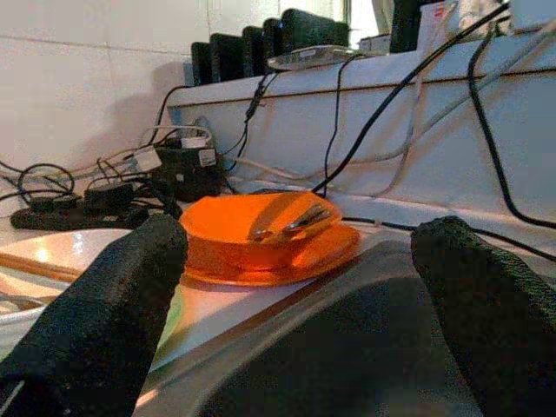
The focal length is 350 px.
Distance from camera: which is greater, the spot at pixel <527, 319> or the orange bowl at pixel <261, 221>?
A) the orange bowl at pixel <261, 221> B) the spot at pixel <527, 319>
A
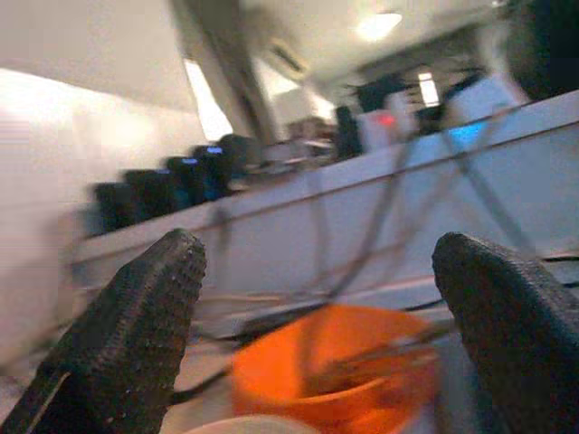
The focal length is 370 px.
Distance from camera: which is greater, the spot at pixel <181, 334> or the spot at pixel <370, 224>?
A) the spot at pixel <181, 334> B) the spot at pixel <370, 224>
B
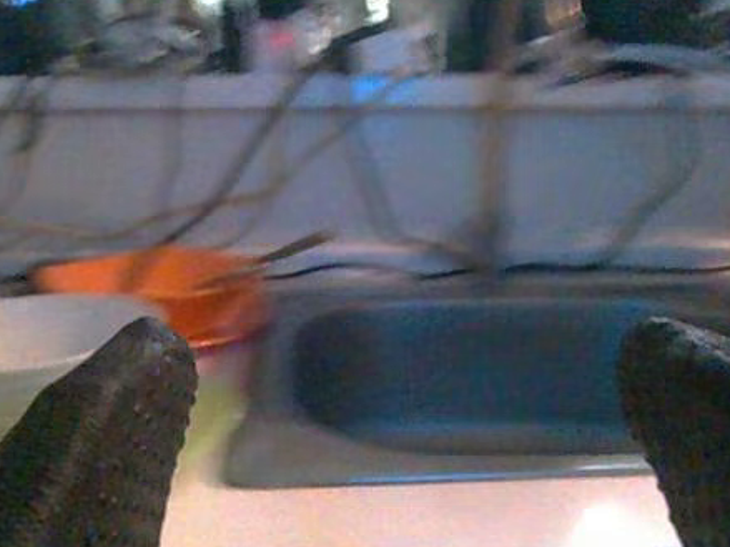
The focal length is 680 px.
Distance from camera: which is greater, the spot at pixel <265, 313> or the spot at pixel <290, 37>?
A) the spot at pixel <290, 37> B) the spot at pixel <265, 313>
A
